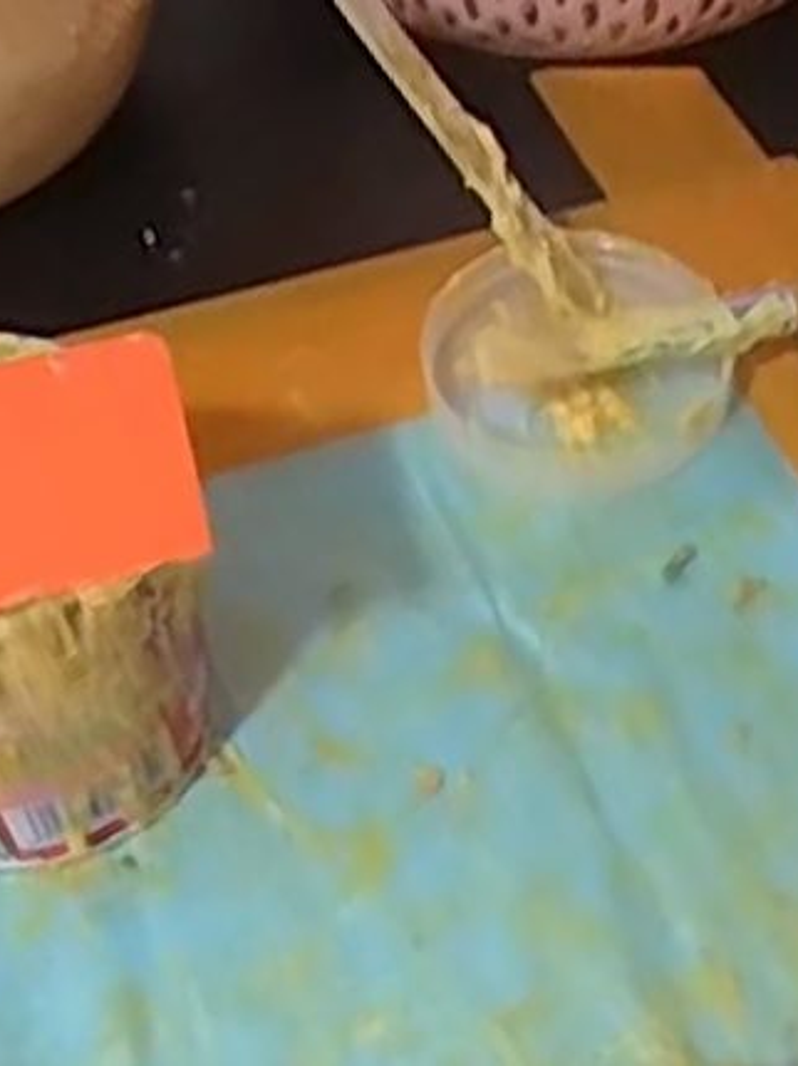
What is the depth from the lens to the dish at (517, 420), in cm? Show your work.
Opposite edges: (421, 366), (733, 368)
Actual size across the line of sight ≈ 6.6 cm
Size in the image = √((733 - 421)² + (368 - 366)²) = 312 px
Focal length ≈ 1730 px
Depth = focal length · actual size / size in the image = 1730 · 6.6 / 312 = 36.6 cm
